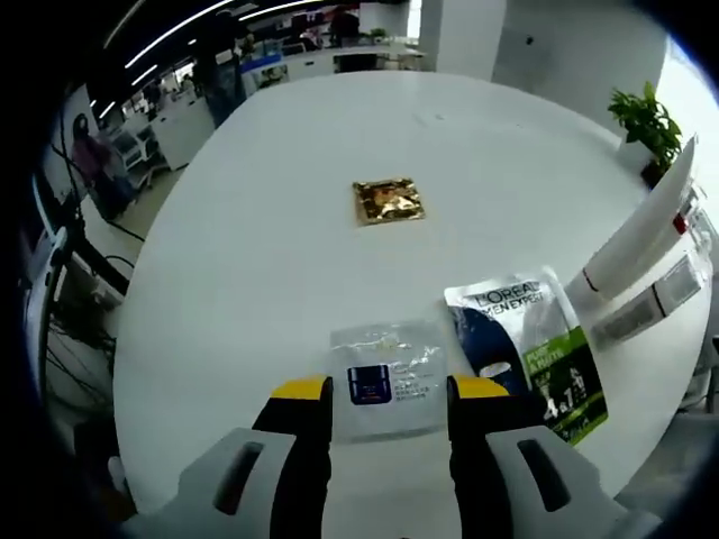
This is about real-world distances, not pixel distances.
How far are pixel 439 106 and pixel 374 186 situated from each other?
33.4 cm

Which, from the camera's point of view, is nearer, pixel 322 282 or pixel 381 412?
pixel 381 412

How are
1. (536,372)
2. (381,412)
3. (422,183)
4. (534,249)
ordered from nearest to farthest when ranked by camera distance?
1. (381,412)
2. (536,372)
3. (534,249)
4. (422,183)

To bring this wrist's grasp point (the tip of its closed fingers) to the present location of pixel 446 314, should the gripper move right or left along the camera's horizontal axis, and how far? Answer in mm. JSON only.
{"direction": "right", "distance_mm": 48}

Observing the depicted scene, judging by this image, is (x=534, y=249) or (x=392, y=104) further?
(x=392, y=104)

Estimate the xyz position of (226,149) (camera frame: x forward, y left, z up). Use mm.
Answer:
(312, 278, 227)

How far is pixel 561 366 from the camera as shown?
0.135 m

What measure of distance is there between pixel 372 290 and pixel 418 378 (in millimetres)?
80

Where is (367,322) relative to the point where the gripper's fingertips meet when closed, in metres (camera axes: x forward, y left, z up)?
(0.037, 0.007, 0.019)

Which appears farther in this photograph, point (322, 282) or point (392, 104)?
point (392, 104)

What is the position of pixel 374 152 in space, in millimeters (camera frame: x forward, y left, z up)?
(275, 9, 159)

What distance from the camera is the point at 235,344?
0.490 ft

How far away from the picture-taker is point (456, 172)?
10.01 inches

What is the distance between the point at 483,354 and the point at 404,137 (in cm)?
29.9

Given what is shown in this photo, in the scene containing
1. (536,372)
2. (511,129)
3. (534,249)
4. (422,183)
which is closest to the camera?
(536,372)

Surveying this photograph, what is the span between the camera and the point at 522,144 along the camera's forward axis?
0.325m

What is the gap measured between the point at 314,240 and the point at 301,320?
0.072m

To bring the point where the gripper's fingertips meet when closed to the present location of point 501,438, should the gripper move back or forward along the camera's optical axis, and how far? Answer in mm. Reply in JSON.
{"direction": "back", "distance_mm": 70}

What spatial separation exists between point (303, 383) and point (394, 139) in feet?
1.040

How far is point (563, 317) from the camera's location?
157 mm

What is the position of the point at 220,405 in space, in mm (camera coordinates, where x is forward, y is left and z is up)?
(124, 117, -94)

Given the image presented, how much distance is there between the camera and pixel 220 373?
0.448 feet

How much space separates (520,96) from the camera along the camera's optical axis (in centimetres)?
60.4

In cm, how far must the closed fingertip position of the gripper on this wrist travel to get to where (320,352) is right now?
4.6

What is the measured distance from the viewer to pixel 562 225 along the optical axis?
218 mm

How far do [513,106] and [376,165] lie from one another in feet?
1.923

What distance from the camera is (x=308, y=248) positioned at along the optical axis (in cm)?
19.4
